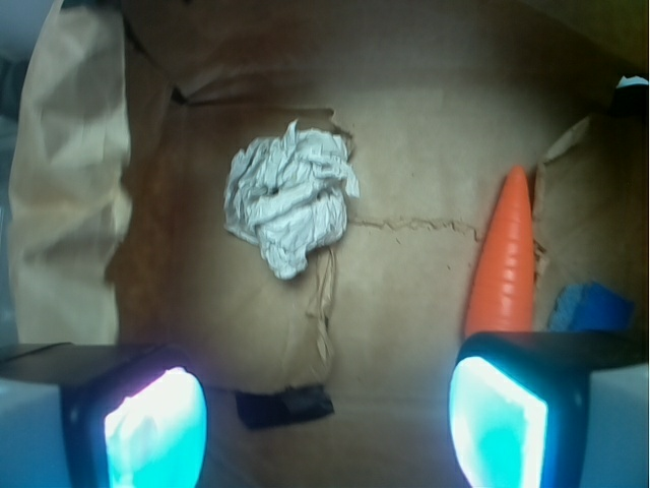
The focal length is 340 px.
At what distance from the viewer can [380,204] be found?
0.594 feet

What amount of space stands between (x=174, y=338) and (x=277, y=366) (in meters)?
0.062

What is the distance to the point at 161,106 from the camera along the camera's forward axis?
0.508 ft

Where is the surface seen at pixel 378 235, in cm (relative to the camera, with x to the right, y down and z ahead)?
(3.7, -0.7, 18.0)

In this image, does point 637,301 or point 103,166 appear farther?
point 637,301

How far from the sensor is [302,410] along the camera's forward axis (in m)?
0.168

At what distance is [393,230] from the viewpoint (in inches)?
7.09

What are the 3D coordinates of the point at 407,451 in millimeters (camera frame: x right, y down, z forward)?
(52, 106, 170)

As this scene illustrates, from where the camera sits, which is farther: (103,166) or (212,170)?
(212,170)

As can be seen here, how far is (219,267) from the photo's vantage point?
18.4cm

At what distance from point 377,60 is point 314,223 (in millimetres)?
95

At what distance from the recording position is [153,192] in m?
0.180

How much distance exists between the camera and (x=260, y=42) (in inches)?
6.15

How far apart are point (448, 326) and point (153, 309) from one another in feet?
0.516

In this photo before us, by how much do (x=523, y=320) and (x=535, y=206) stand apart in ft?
0.192

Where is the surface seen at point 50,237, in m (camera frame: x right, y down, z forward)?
(-0.066, -0.003, 0.081)

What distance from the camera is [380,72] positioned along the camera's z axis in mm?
175

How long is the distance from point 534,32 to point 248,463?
259 millimetres

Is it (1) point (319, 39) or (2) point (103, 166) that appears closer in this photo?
(2) point (103, 166)

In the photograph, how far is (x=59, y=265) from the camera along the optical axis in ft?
0.256

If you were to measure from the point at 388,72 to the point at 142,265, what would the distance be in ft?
0.542
